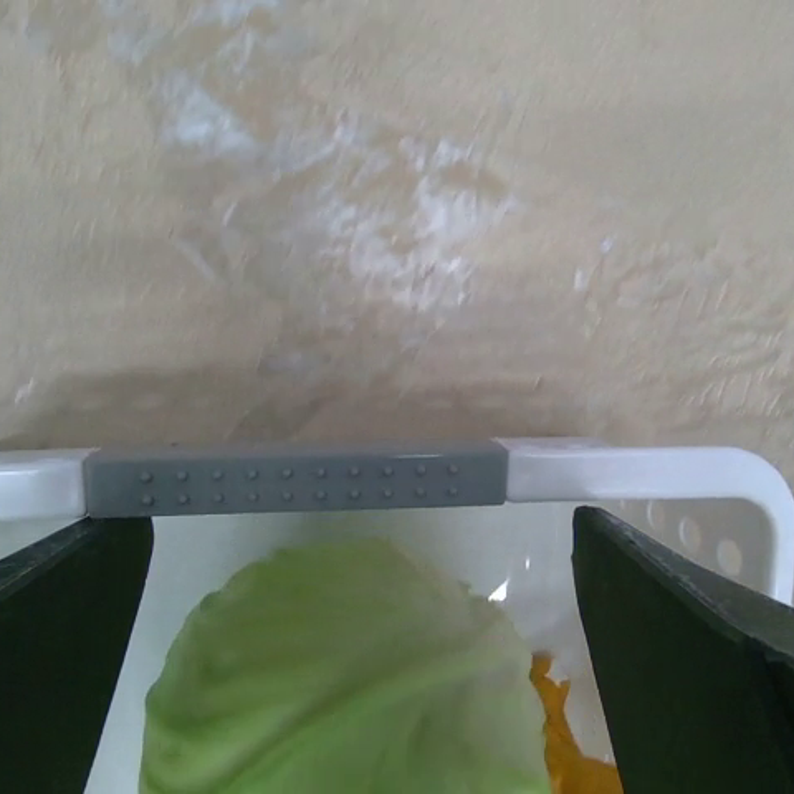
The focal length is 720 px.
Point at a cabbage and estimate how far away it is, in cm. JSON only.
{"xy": [343, 685], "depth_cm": 15.5}
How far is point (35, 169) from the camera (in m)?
0.196
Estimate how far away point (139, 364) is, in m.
0.207
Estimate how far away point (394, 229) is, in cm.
21.2
